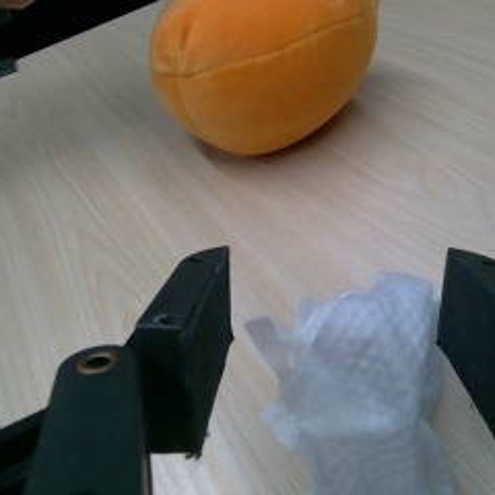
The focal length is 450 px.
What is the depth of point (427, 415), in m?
0.157
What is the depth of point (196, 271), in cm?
8.9
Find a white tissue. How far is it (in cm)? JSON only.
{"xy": [355, 366], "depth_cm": 10.7}
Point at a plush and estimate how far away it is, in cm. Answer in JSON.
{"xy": [260, 60], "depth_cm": 22.8}
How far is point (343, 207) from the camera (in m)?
0.247
